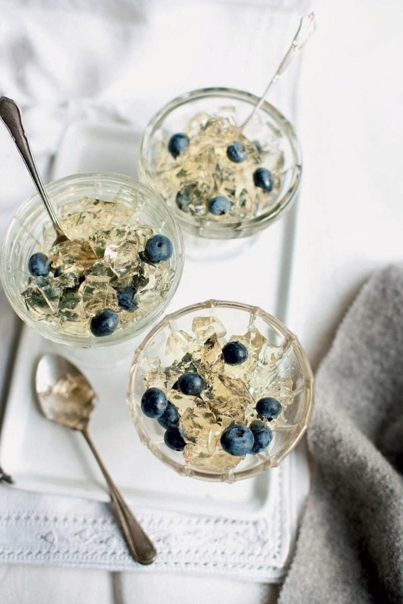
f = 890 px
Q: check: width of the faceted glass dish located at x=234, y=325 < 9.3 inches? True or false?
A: True
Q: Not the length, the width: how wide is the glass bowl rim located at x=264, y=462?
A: A gripper closing on the glass bowl rim located at x=264, y=462 needs an opening of about 3.8 inches.
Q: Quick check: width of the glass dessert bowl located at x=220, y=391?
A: The estimated width of the glass dessert bowl located at x=220, y=391 is 3.8 inches.
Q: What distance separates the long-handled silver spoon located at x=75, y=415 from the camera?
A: The scene depth at the long-handled silver spoon located at x=75, y=415 is 20.0 inches.
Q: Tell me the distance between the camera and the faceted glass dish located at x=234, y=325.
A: The range from the camera to the faceted glass dish located at x=234, y=325 is 19.8 inches.
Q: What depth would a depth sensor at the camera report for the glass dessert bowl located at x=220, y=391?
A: The camera is separated from the glass dessert bowl located at x=220, y=391 by 18.2 inches.
